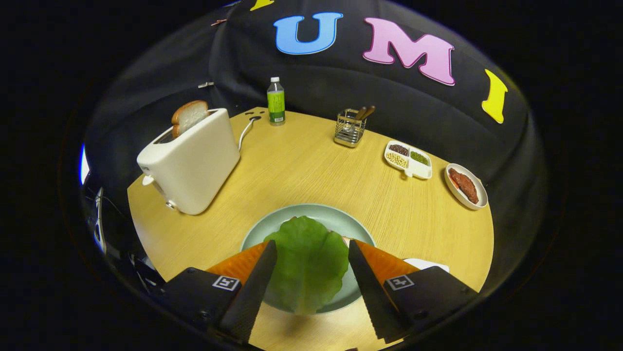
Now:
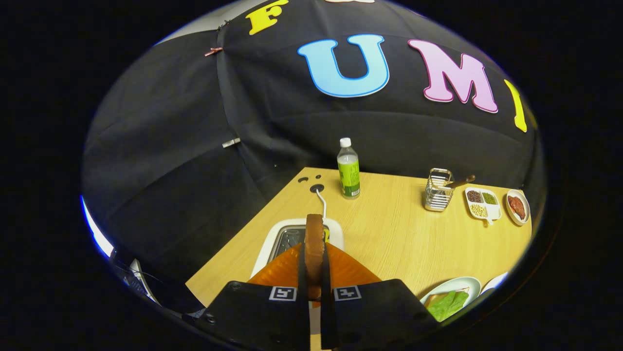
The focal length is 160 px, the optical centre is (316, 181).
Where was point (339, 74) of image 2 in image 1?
[295, 39]
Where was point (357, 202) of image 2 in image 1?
[278, 128]
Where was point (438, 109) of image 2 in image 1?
[376, 69]
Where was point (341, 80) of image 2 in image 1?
[296, 43]
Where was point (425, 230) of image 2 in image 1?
[321, 154]
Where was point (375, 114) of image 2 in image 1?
[317, 67]
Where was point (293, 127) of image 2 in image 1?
[255, 76]
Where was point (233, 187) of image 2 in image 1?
hidden
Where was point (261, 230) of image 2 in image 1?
hidden
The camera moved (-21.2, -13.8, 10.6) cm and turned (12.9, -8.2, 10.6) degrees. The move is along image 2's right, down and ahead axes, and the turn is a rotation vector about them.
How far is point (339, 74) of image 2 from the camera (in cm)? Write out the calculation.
Same point in image 1: (295, 39)
Lens distortion: too large to triangulate
Depth: about 43.2 cm
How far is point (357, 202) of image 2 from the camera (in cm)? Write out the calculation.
Same point in image 1: (278, 128)
Lens distortion: too large to triangulate
Depth: about 47.3 cm
